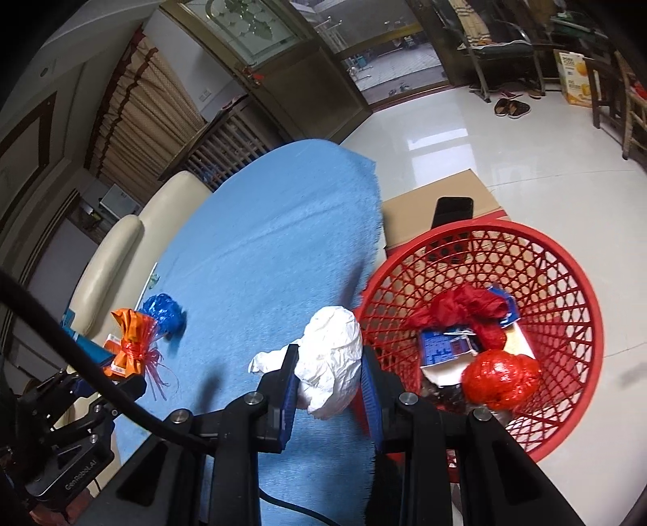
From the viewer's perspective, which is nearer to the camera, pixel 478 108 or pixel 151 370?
pixel 151 370

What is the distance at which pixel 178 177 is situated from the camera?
2.977 feet

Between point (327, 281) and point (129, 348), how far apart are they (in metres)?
0.177

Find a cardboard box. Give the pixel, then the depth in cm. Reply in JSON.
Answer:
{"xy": [410, 214], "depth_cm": 44.2}

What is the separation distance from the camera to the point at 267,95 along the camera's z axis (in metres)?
1.375

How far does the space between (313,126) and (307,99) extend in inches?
9.61

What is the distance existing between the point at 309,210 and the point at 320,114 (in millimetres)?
1922

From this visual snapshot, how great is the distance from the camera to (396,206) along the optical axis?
471mm

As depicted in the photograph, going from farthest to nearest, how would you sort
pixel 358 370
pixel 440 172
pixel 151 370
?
pixel 440 172
pixel 151 370
pixel 358 370

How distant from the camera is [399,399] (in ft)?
0.248

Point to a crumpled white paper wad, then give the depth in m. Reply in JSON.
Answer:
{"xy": [333, 359], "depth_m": 0.098}

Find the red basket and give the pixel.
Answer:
[566, 283]

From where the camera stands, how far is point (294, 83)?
4.722ft

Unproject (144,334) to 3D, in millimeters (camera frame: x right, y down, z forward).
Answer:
(-138, 37, 146)

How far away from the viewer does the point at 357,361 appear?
0.346 feet

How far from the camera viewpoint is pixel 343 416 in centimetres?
18.9

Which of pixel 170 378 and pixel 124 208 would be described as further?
pixel 124 208

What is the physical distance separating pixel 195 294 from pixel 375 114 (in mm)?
2425

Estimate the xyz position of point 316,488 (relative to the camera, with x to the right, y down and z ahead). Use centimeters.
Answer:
(-0.8, 15.7, 14.4)

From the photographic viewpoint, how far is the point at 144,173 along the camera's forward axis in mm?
2804
